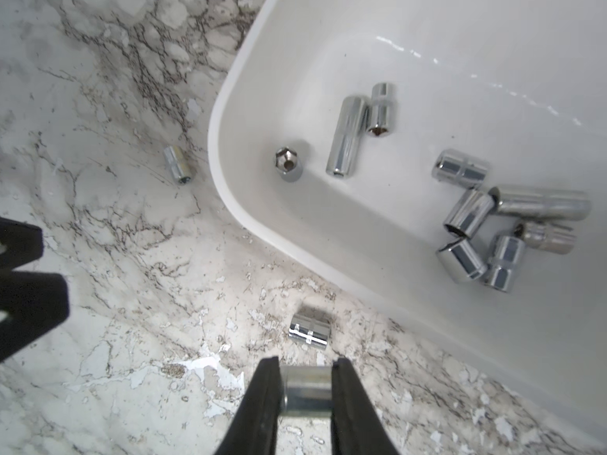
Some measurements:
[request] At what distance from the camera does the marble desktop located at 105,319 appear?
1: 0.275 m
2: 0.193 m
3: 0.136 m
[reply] 2: 0.193 m
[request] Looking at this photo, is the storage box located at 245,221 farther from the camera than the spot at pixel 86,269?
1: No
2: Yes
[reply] 1: No
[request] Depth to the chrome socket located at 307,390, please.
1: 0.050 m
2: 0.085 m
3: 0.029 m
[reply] 2: 0.085 m
